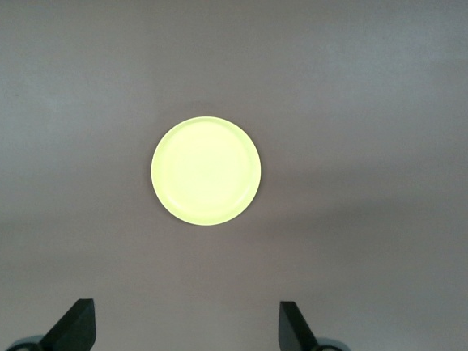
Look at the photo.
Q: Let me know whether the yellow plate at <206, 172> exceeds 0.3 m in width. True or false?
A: false
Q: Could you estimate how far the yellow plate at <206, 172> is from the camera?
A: approximately 53.7 cm
